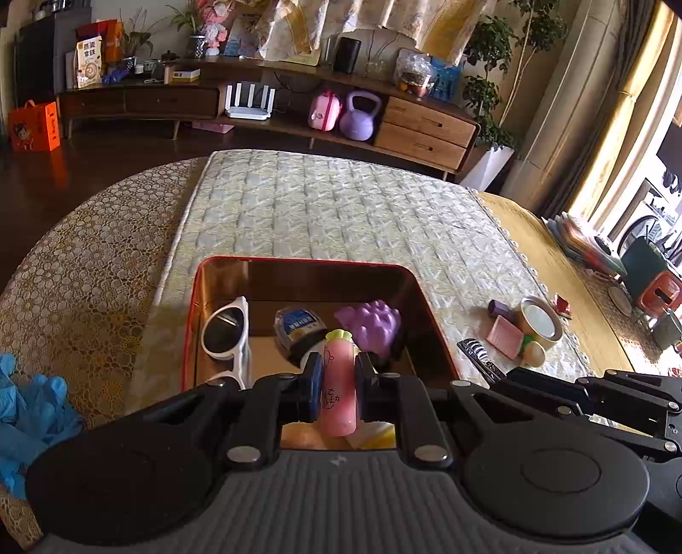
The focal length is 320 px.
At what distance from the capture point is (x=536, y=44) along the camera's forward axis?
111.4 centimetres

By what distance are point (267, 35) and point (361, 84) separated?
1.904 feet

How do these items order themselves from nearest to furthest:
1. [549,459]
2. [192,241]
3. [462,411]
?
[549,459] → [462,411] → [192,241]

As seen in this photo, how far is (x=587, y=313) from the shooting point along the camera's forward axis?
0.433m

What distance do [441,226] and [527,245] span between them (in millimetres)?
208

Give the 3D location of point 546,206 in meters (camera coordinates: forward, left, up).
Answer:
(1.610, -1.277, 0.479)

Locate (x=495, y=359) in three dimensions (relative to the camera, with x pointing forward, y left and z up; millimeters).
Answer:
(313, -172, -83)

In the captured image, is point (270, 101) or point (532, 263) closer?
point (532, 263)

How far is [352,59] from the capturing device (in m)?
1.424

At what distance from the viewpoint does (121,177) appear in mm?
1171

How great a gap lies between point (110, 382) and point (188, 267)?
0.142m

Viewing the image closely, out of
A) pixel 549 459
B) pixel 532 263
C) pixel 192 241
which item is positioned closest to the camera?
pixel 549 459

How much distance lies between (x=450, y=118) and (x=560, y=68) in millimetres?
822

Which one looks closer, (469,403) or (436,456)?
(436,456)

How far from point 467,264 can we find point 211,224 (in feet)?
1.128

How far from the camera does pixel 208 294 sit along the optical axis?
25.4 centimetres

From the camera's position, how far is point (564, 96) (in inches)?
47.53

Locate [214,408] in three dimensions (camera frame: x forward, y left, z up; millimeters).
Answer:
(76, 33, -33)

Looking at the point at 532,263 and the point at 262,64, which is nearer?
the point at 532,263

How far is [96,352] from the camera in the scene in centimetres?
21.5

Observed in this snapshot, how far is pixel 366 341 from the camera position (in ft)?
0.778

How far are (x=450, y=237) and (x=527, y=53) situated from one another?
168.4cm

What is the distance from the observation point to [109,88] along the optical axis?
1176 mm
